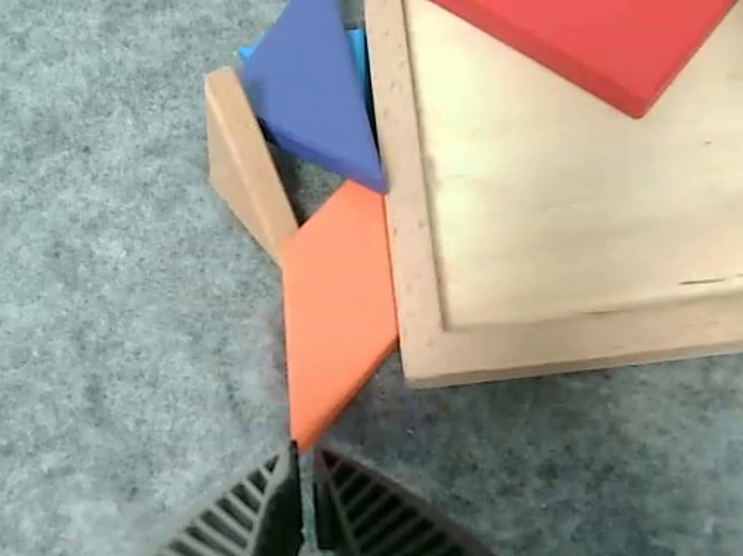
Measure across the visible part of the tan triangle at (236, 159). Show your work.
True size ≈ 4.0 cm
Edge pixels: (206, 81), (276, 261)
Size in pixels = √((276 − 206)² + (261 − 81)²) = 193 px
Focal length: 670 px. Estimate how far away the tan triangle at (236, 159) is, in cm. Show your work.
Distance = focal length × true size ÷ size in pixels = 670 × 4.0 ÷ 193 = 13.9 cm
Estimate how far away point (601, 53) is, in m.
0.147
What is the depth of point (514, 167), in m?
0.150
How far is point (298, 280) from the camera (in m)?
0.143
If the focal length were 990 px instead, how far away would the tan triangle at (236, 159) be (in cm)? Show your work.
Distance = focal length × true size ÷ size in pixels = 990 × 4.0 ÷ 193 = 20.5 cm
